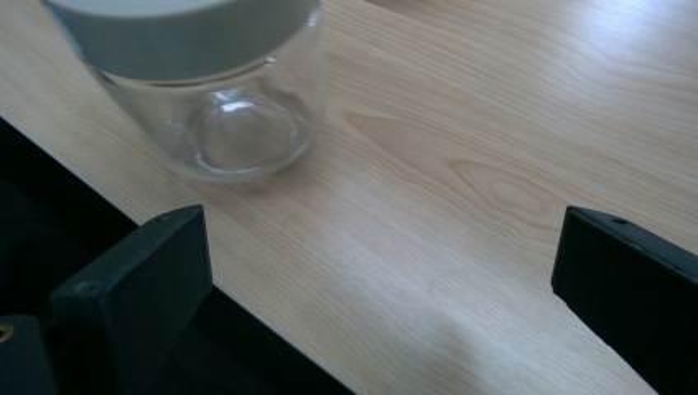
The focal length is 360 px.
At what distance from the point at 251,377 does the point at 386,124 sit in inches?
4.93

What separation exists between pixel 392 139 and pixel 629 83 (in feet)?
0.46

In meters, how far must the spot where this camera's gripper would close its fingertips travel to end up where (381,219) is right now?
0.04

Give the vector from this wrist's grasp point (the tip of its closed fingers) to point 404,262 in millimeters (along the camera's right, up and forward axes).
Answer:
(13, -19, 30)

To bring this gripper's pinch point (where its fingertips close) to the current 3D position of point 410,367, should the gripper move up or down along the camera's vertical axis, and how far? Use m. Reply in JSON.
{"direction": "down", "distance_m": 0.053}

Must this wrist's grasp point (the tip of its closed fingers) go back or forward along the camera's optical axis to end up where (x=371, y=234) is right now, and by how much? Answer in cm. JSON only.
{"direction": "forward", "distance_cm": 3.6}

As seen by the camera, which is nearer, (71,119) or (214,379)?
(214,379)

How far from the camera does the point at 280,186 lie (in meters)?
0.16

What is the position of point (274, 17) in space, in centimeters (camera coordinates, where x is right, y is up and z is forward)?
(-2.0, 4.8, 9.5)

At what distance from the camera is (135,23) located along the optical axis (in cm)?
8.3

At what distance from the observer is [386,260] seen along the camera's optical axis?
14.3cm

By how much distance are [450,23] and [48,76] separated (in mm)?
234

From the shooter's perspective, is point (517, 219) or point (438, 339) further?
point (517, 219)

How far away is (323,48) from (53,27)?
16.8cm

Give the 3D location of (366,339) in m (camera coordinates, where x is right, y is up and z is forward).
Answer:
(0.006, -0.051, 0.128)

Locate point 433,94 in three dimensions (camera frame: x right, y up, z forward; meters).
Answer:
(0.045, 0.054, 0.190)

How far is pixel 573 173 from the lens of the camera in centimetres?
16.4

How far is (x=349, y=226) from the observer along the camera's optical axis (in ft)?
0.49

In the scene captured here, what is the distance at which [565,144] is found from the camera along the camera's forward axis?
0.568 ft

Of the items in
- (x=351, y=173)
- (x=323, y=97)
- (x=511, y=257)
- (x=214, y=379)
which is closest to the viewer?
(x=214, y=379)

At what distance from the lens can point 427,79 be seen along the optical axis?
195 millimetres

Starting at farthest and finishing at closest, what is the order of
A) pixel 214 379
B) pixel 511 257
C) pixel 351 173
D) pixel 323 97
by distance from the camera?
pixel 323 97 > pixel 351 173 > pixel 511 257 > pixel 214 379

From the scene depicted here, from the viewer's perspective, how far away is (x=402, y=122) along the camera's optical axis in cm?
18.0

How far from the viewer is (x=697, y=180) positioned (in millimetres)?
163

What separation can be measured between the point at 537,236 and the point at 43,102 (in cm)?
25.0

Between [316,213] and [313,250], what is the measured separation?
1.7 cm
